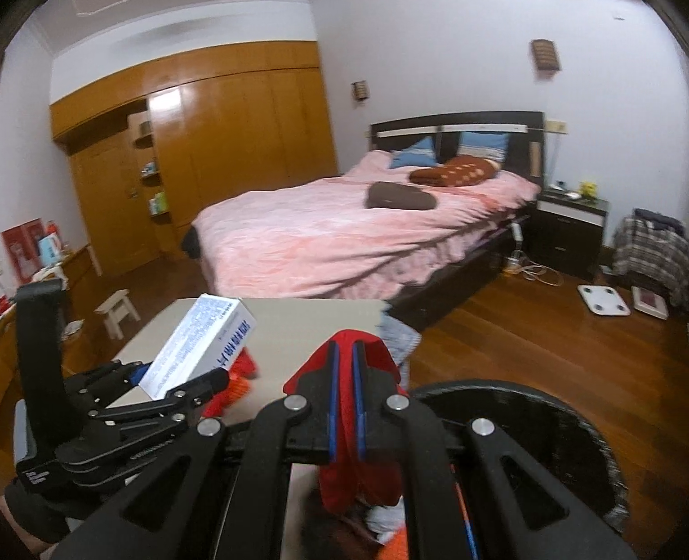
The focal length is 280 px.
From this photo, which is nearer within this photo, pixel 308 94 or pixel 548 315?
pixel 548 315

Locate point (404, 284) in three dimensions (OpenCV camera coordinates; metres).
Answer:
(0.227, 0.019, 1.032)

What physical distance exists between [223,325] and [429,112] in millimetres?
2648

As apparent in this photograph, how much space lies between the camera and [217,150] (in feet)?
8.852

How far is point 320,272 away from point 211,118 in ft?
9.456

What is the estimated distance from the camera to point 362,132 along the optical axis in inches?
117.02

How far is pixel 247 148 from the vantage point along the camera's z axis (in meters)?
2.891

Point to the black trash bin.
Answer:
(568, 419)

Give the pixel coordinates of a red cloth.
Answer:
(357,477)

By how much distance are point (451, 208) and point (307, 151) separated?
2.778 metres

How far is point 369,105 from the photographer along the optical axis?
2680 mm

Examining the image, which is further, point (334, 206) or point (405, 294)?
point (334, 206)

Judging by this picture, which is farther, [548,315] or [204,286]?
[204,286]

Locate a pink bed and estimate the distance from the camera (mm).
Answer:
(366, 239), 928 mm

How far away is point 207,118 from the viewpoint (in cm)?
248.0

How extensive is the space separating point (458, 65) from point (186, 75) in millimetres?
2847

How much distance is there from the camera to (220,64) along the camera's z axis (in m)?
2.263

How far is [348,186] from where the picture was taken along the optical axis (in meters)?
1.844

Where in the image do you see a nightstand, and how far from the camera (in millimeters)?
(568, 230), 1227 millimeters

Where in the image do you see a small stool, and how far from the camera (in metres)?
(117,311), 1.499 metres

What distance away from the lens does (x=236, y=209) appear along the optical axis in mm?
1610

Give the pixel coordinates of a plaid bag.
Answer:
[649,253]

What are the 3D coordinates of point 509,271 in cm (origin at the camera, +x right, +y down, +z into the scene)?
(100.5, -5.2, 146.5)
